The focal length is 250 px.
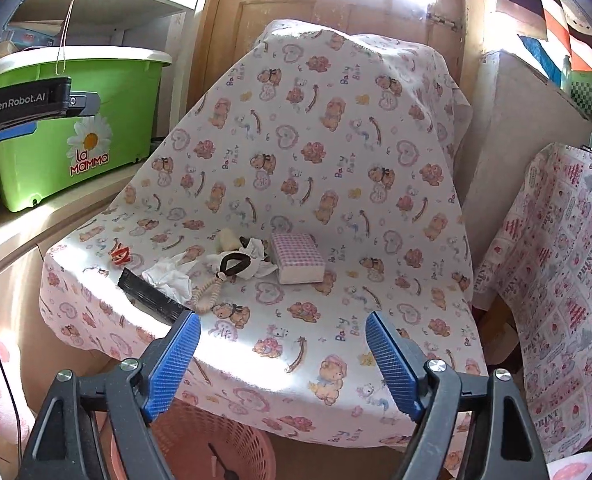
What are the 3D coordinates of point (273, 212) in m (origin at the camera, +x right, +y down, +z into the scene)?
(-0.032, -0.041, 0.367)

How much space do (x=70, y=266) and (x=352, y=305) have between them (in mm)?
343

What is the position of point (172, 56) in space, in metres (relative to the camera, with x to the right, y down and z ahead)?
(-0.294, -0.454, 0.440)

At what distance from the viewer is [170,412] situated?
0.32 meters

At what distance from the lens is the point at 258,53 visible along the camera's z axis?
0.980 ft

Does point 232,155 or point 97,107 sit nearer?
point 97,107

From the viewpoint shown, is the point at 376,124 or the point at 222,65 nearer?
the point at 376,124

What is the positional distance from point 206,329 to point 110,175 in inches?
17.64

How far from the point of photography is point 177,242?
0.31 m

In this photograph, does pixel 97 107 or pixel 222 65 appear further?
pixel 222 65

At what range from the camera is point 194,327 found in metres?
0.10

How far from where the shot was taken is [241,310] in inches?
9.17

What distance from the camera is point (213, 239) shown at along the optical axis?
1.088ft

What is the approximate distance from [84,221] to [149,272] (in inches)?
11.23

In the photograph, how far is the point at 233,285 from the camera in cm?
26.2

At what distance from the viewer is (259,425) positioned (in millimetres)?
223

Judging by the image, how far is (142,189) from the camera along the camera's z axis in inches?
14.39

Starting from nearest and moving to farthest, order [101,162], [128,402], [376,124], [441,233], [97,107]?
1. [128,402]
2. [97,107]
3. [376,124]
4. [441,233]
5. [101,162]

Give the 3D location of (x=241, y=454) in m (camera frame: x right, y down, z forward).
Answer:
(-0.105, 0.437, 0.365)

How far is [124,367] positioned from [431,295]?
0.35 metres

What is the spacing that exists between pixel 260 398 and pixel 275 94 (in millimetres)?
363

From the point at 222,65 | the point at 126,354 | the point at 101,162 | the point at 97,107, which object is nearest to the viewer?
the point at 97,107

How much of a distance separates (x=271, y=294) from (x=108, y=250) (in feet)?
0.72
